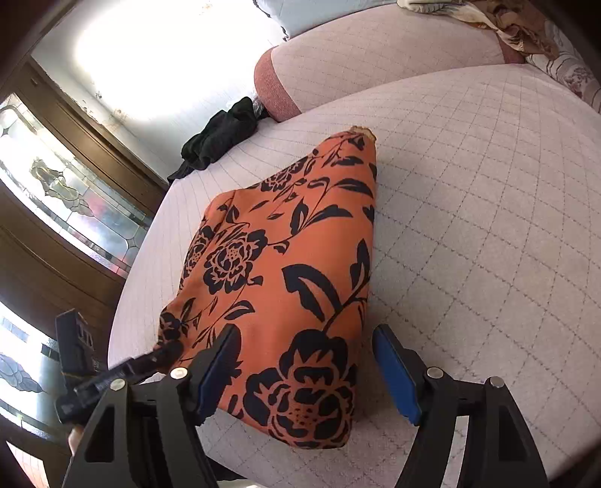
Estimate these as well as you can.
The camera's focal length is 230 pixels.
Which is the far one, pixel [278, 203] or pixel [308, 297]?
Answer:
Pixel [278, 203]
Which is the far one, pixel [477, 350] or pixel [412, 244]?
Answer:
Pixel [412, 244]
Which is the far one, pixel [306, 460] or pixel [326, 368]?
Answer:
Pixel [306, 460]
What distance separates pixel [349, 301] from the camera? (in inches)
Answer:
4.8 inches
